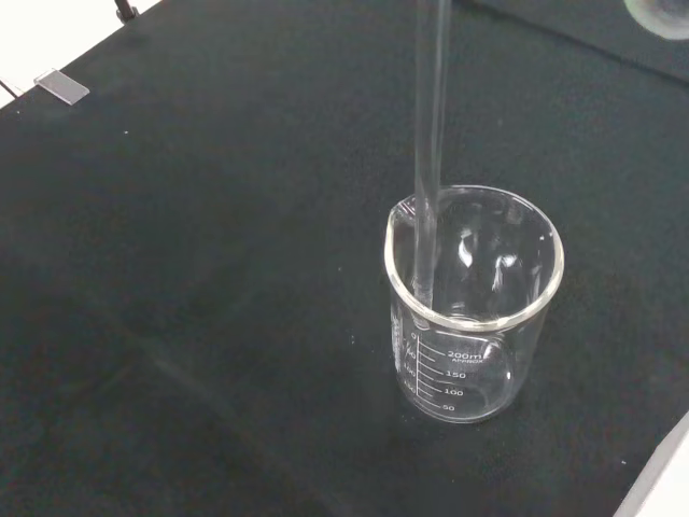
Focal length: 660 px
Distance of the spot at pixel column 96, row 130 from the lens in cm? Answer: 45.9 centimeters.
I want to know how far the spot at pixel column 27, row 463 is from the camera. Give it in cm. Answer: 31.7 centimeters.
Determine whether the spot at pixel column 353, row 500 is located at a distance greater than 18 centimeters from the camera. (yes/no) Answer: Yes.
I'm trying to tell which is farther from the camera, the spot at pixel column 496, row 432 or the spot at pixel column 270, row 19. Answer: The spot at pixel column 270, row 19.
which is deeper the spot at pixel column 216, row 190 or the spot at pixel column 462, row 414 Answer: The spot at pixel column 216, row 190.
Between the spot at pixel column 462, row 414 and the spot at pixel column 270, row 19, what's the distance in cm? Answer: 36.2 centimeters.
